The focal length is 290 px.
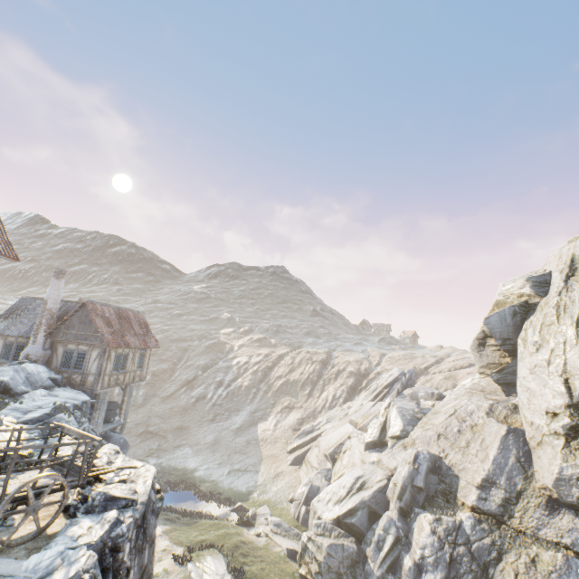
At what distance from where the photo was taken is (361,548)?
17250 millimetres

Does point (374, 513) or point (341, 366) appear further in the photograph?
point (341, 366)

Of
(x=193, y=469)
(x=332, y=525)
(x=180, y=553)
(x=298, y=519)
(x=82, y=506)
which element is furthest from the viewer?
(x=193, y=469)

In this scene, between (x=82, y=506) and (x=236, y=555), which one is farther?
(x=236, y=555)

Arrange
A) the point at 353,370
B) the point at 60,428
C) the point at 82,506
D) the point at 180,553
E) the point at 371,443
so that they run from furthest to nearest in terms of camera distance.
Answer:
the point at 353,370, the point at 371,443, the point at 180,553, the point at 60,428, the point at 82,506

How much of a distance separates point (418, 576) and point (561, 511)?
753cm

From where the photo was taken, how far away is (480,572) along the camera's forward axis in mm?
13648

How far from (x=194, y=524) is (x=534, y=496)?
21.4 m

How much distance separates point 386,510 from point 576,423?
12537 millimetres

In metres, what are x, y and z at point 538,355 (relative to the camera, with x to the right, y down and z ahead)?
(13.86, 3.65, 16.09)

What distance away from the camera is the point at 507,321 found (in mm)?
20672

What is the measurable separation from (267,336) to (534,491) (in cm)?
6072

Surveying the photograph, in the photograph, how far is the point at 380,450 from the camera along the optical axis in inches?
971

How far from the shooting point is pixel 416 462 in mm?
19094

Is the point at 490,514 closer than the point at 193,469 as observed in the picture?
Yes

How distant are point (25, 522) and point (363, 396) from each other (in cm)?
3592

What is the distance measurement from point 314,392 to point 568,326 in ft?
120

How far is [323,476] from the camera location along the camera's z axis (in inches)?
1028

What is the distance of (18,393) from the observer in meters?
15.2

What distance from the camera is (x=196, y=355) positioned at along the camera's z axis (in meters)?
56.5

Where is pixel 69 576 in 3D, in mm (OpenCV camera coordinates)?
(-3576, 4663, 4699)

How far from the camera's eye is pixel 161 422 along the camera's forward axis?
37.8m

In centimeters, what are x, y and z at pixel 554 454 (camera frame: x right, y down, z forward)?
(1228, 766, 1344)
